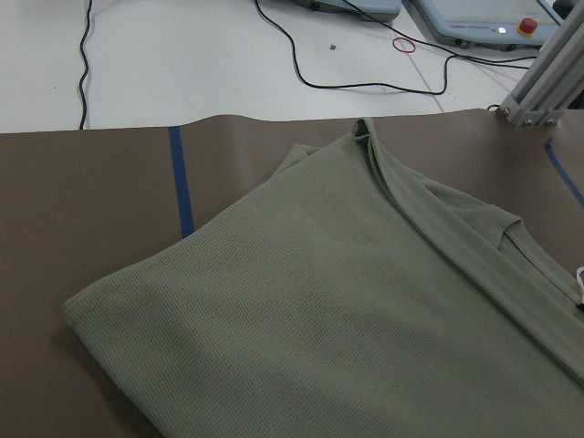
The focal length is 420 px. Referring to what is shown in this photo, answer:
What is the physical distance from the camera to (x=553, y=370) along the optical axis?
12.56 inches

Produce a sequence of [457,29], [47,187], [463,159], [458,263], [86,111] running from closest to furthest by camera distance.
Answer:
[47,187], [458,263], [463,159], [86,111], [457,29]

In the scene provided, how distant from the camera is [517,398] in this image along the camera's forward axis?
0.30 meters

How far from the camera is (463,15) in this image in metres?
0.77

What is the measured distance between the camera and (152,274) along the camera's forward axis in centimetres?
30.9

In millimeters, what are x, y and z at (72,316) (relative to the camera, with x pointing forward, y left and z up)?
(281, 146, -63)

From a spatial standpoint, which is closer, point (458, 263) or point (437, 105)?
point (458, 263)

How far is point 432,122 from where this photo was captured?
464 millimetres

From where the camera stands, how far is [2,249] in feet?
0.99

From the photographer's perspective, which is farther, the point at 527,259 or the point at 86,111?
the point at 86,111

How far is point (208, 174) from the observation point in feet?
1.21

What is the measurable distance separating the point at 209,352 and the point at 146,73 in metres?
0.44

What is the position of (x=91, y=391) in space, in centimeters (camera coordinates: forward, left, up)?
(26.1, 12.3, -10.5)

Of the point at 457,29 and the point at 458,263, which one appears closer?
the point at 458,263

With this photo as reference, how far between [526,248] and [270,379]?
0.865 ft

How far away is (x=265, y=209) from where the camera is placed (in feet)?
1.18

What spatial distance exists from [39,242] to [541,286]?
40.6cm

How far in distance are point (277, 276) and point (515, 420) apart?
193 mm

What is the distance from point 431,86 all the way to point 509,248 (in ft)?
1.28

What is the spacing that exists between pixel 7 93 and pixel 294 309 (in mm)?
462

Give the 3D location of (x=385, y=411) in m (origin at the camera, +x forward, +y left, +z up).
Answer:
(0.284, -0.062, -0.127)

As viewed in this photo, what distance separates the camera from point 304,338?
30.2cm

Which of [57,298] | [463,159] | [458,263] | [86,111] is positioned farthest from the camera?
[86,111]
